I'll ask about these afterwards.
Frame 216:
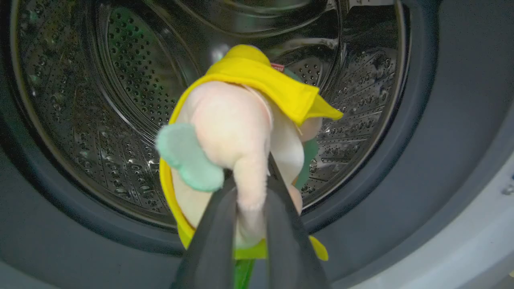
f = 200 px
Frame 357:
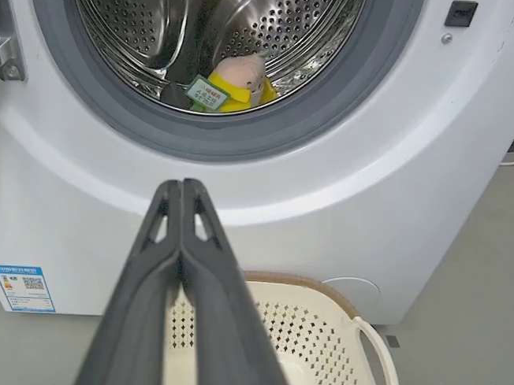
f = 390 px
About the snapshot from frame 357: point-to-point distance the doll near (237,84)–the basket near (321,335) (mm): 355
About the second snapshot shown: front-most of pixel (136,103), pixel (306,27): pixel (136,103)
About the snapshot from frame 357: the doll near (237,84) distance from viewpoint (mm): 504
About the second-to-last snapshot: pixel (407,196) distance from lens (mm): 142
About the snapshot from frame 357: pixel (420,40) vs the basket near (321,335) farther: basket near (321,335)
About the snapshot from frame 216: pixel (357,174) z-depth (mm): 186
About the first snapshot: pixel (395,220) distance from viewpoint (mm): 145
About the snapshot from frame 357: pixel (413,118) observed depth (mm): 419
